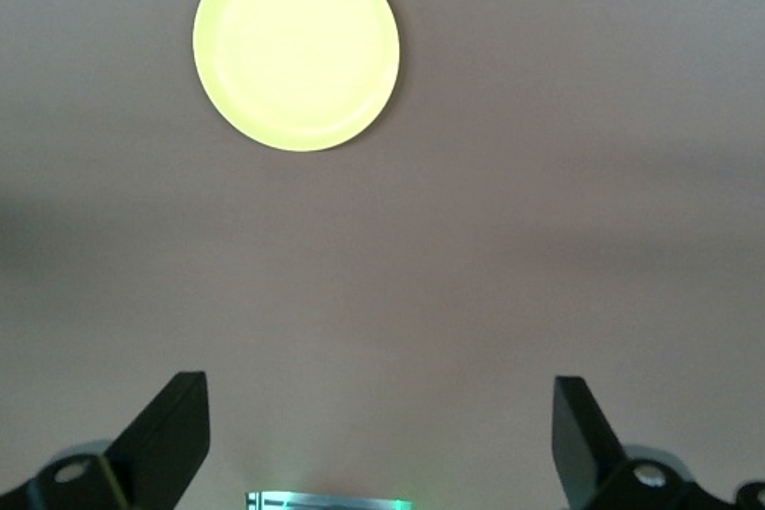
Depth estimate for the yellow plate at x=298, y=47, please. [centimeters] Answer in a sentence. The depth of the yellow plate is 54.1 cm.
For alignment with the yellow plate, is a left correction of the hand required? yes
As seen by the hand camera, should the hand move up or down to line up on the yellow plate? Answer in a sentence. In the camera picture, the vertical way to aim at the yellow plate is up.
